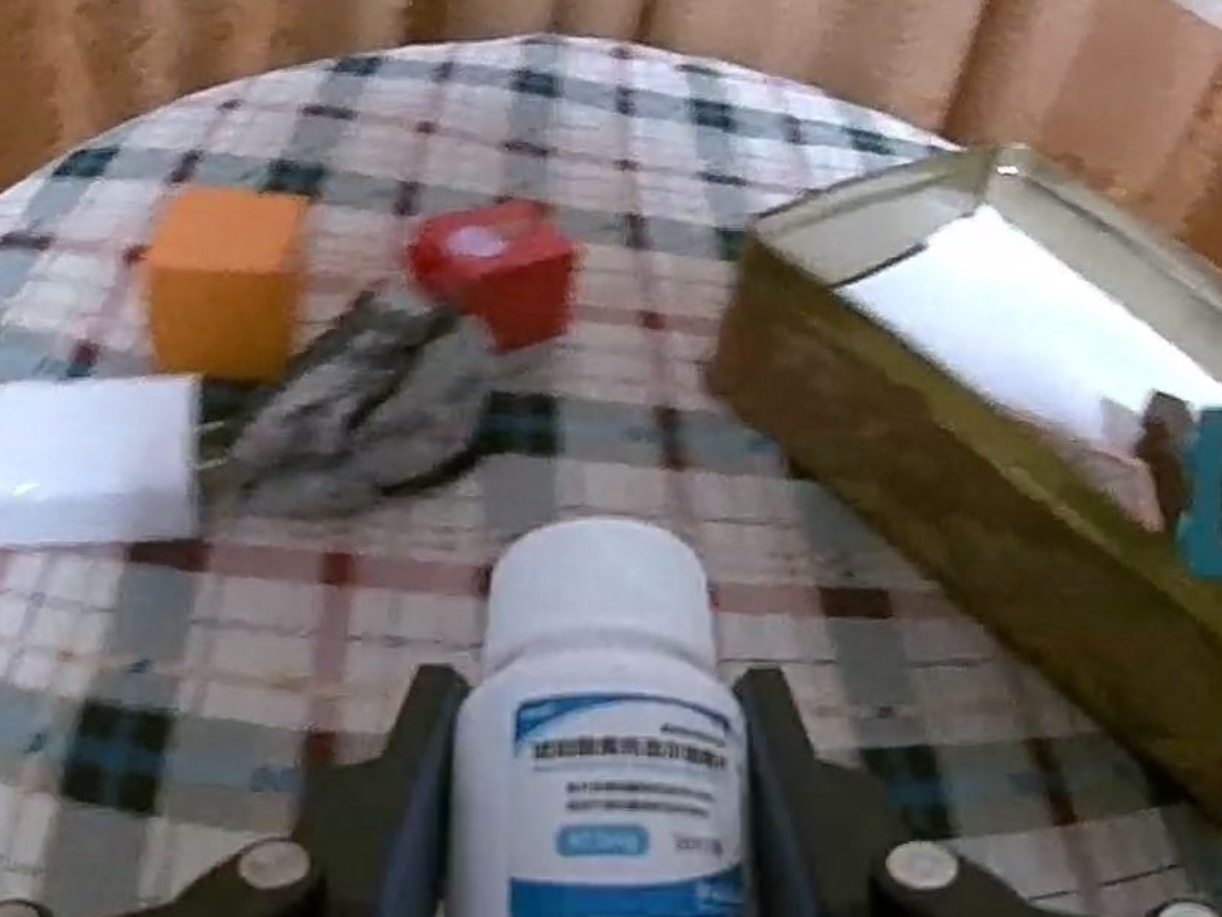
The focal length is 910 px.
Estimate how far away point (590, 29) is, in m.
0.482
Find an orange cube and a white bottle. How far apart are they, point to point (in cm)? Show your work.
Orange cube: pixel (222, 270), depth ≈ 21.1 cm
White bottle: pixel (603, 876), depth ≈ 8.2 cm
Difference across the image ≈ 13.0 cm
Depth difference = 21.1 − 8.2 = 12.9 cm
Total distance = √(difference across the image² + depth difference²) = √(13.0² + 12.9²) = 18.3 cm
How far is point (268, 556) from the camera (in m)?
0.200
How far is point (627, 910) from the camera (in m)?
0.080
